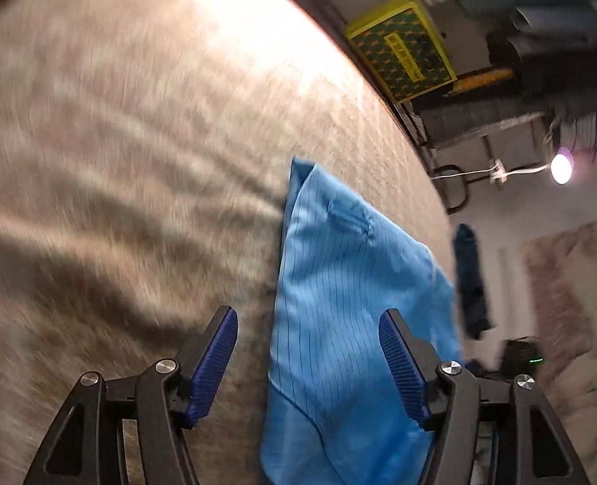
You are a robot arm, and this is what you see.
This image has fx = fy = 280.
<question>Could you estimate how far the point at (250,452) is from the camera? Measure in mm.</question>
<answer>around 121 mm</answer>
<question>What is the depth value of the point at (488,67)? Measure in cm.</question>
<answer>around 73.0 cm</answer>
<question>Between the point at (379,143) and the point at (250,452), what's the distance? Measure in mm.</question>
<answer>around 380 mm</answer>
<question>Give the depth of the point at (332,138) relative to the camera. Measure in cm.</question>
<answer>around 26.3 cm</answer>
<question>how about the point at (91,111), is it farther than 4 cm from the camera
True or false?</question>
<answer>true</answer>
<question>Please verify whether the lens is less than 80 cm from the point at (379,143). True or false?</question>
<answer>true</answer>
